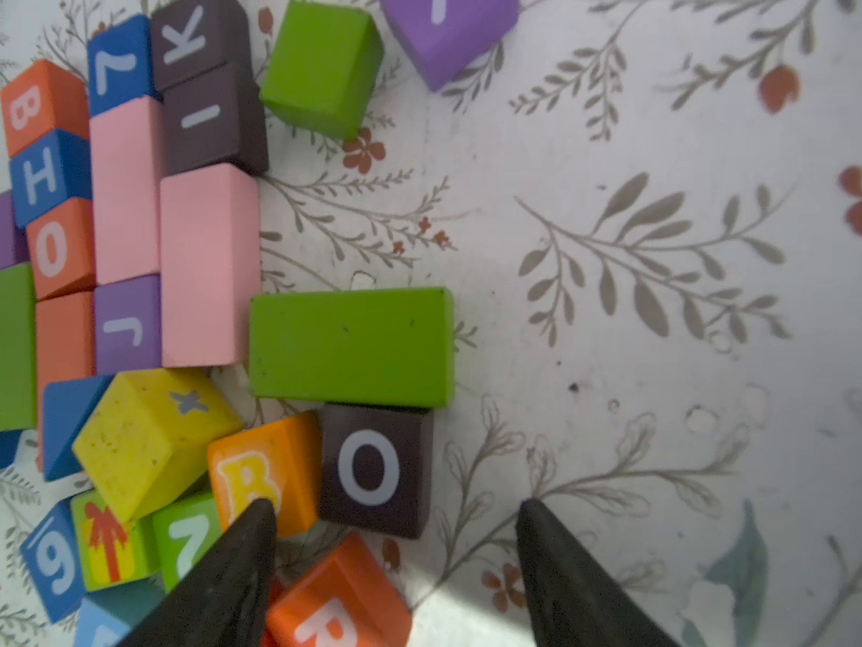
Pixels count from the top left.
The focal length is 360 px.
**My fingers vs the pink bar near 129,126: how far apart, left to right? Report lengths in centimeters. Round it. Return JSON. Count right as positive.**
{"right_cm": -10}

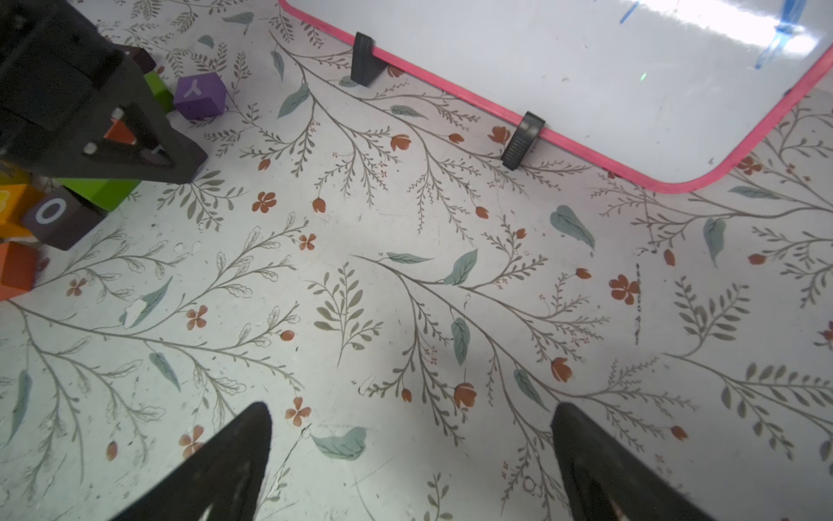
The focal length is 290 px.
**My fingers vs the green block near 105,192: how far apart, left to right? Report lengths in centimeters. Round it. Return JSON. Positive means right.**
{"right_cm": -21}

